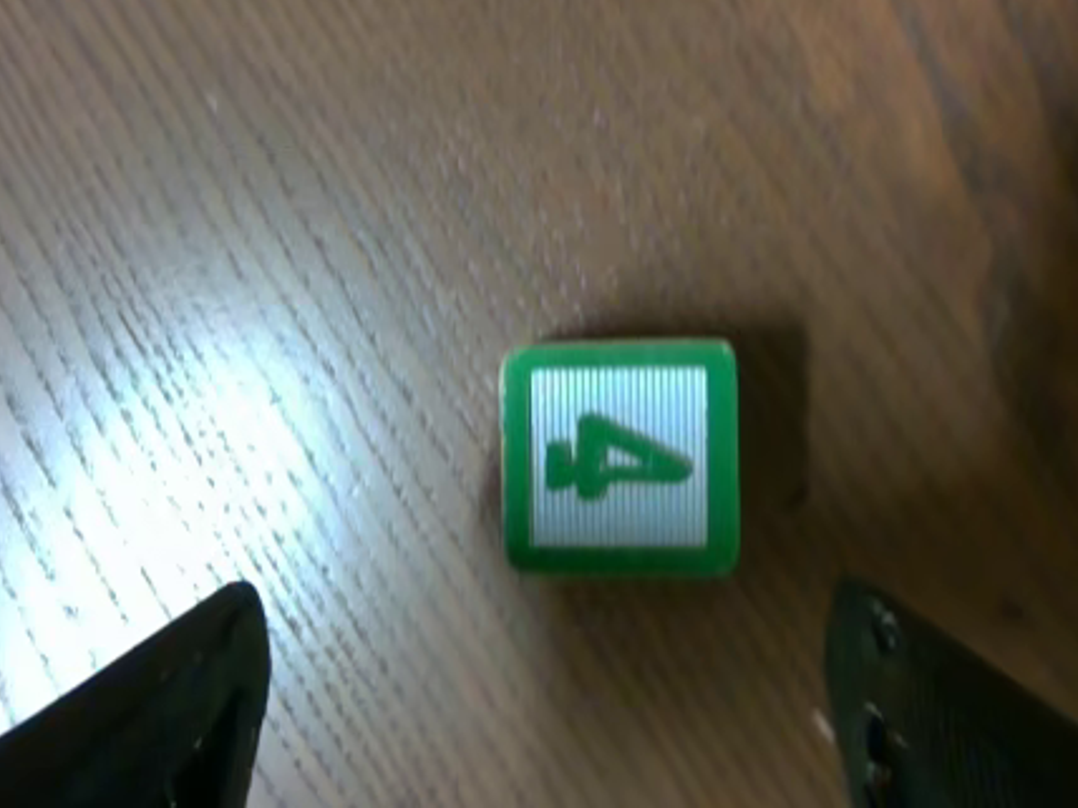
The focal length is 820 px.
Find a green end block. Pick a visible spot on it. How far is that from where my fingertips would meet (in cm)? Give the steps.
Where the fingertips would meet: at (529, 651), depth ≈ 9.5 cm
Green end block: at (620, 409), depth ≈ 10.3 cm
Ahead = object depth − fingertip depth = 10.3 − 9.5 = 0.8 cm
Right of the fingertips ≈ 1.1 cm
Down from the fingertips ≈ -2.8 cm
Total distance = √(ahead² + right² + down²) = √(0.8² + 1.1² + (-2.8)²) = 3.1 cm
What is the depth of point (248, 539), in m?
0.138
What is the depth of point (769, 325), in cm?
13.1
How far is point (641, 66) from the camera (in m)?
0.131
